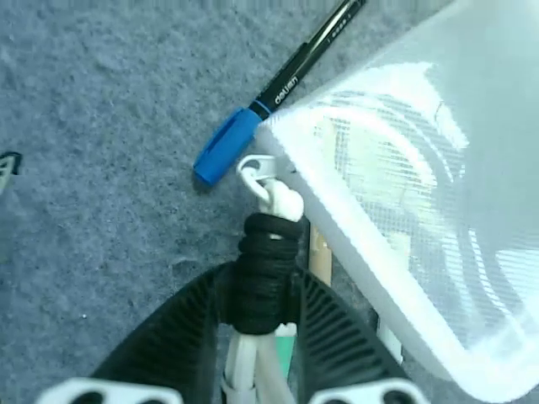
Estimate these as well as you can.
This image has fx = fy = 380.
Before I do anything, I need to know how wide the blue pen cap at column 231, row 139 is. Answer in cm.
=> About 1.6 centimetres.
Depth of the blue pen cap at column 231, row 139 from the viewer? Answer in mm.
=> Maybe 177 millimetres.
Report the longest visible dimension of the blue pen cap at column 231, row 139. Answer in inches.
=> That's around 1.6 inches.
